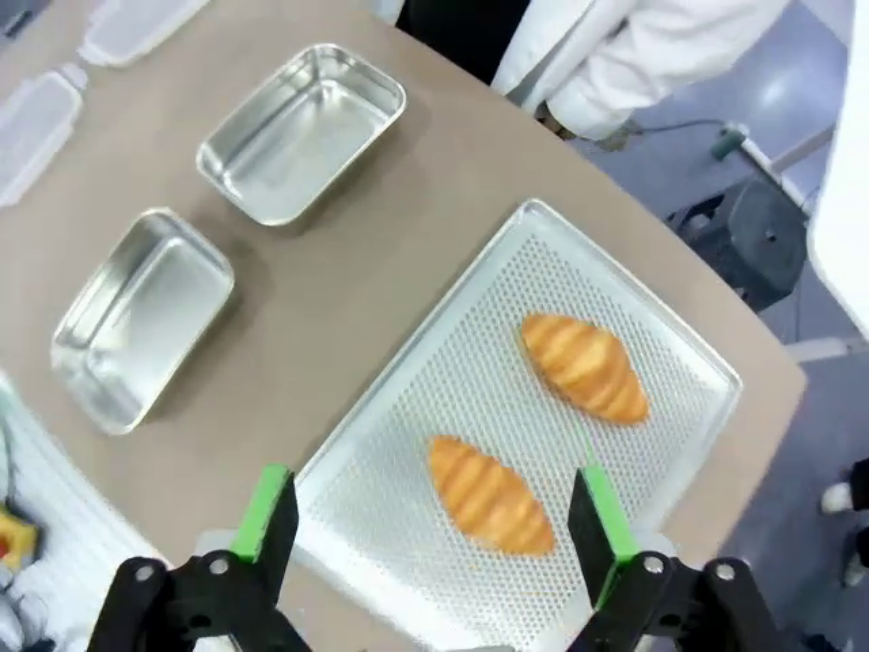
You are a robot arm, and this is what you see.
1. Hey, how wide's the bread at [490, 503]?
0.065 m
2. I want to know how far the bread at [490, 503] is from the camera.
0.383 m
